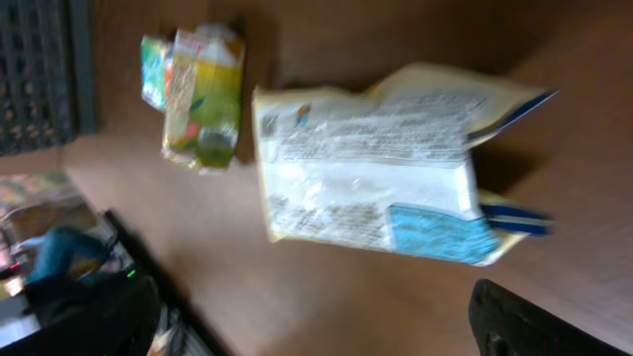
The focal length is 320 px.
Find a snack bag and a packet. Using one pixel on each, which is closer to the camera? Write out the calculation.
Snack bag: pixel (205, 83), depth ≈ 28.8 cm
Packet: pixel (368, 174), depth ≈ 18.5 cm
Compare the depths: 18.5 < 28.8
Answer: packet
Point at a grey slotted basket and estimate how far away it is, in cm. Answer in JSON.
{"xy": [38, 100], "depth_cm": 53.4}
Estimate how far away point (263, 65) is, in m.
0.30
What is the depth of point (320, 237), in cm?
23.2
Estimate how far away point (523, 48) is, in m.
0.17
